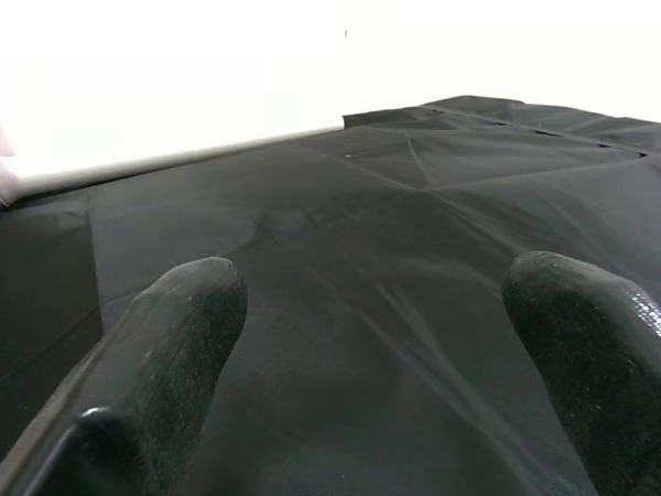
Let me know the depth of the spot at (x=411, y=438). Roughly is fine. Answer: 17 cm
Would you say the spot at (x=583, y=381) lies more than 10 cm from where the camera is? Return a boolean. Answer: False
Looking at this photo, what's the depth of the spot at (x=614, y=450)? Roughly is fine. Answer: 6 cm
At what distance from the camera does the spot at (x=262, y=443) appear? Roughly is fine. Answer: 17 cm
how far away is the spot at (x=583, y=142) from the spot at (x=583, y=381)
Roughly is fine. Answer: 47 cm
I'm wondering how far the spot at (x=285, y=354) is from the spot at (x=262, y=443). Roughly is fine. Answer: 5 cm
distance the spot at (x=411, y=438) and the spot at (x=30, y=190)
Roughly is fine. Answer: 43 cm
is the spot at (x=583, y=142) closer than 90 cm to the camera
Return a boolean. Answer: True
